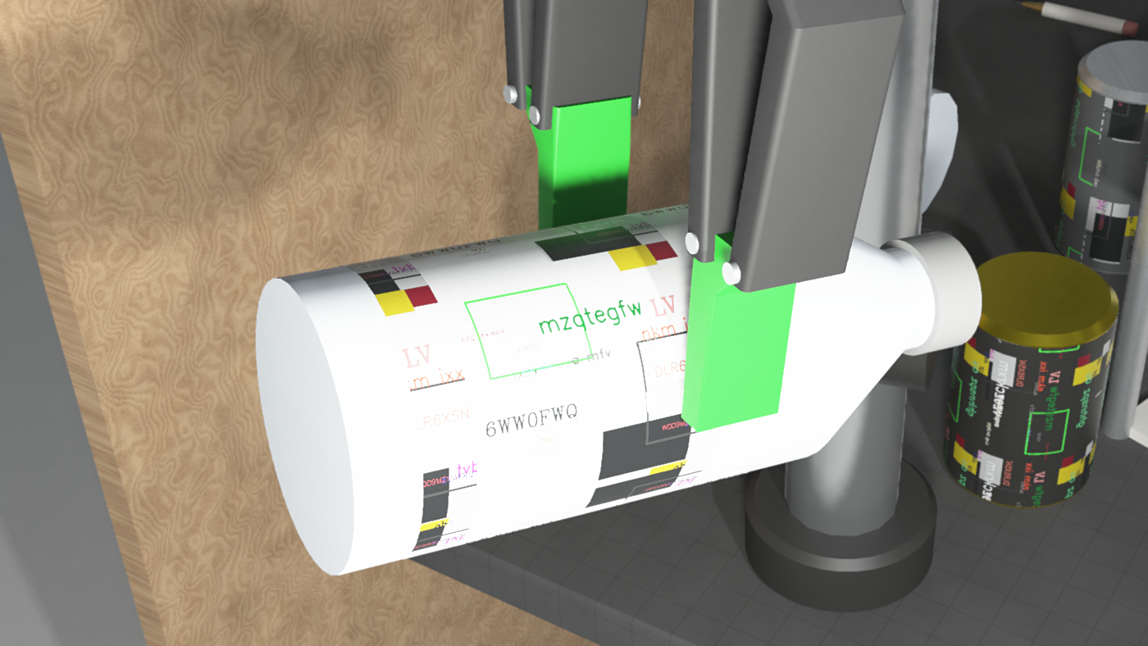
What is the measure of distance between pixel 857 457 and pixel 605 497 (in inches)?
16.49

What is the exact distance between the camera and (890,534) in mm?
831

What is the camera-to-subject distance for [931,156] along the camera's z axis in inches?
36.64

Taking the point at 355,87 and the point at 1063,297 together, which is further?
the point at 355,87

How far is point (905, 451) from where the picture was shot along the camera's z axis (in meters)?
0.93

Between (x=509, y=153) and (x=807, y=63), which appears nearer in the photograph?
(x=807, y=63)

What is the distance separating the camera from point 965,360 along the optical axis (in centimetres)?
85.8

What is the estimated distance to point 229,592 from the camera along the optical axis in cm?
115.2

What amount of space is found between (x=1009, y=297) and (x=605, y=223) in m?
0.48

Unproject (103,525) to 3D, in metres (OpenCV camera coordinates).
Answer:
(-0.514, 0.221, 1.953)

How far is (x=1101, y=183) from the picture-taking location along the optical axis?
1002 mm

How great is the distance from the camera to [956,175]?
44.48 inches

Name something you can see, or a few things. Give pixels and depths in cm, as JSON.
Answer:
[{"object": "bottle", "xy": [553, 378], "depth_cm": 37.9}]

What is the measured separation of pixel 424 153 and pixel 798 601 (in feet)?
1.55

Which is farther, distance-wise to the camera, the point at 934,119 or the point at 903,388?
the point at 934,119

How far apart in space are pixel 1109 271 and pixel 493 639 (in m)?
0.67

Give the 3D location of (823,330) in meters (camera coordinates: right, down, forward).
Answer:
(0.057, 0.002, 0.407)

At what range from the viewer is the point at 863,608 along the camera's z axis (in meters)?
0.83
